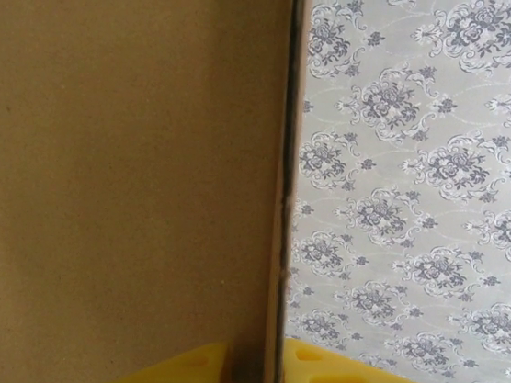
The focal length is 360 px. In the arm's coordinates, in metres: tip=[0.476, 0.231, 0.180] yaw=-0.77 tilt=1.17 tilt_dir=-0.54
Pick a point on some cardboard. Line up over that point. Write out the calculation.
Cardboard: pixel (119, 128)
Going straight down, the gripper lands at: (125, 325)
Gap right in the image ≈ 0.007 m
Gap up in the image ≈ 0.060 m
Image right, in the arm's axes = (cos(yaw), sin(yaw)) = (cos(-0.77), sin(-0.77)) = (0.718, -0.696)
Image up, in the arm's axes = (-sin(yaw), cos(yaw)) = (0.696, 0.718)
Move = gap right × image right + gap up × image up = 0.007 × (0.718, -0.696) + 0.060 × (0.696, 0.718) = (0.047, 0.038) m
Target = tip + move = (0.476, 0.231) + (0.047, 0.038) = (0.523, 0.269) m
Distance to move = √(0.047² + 0.038²) = 0.060 m
Lined up to begin with (within 0.02 m)? 0.060 ≥ 0.02, so no
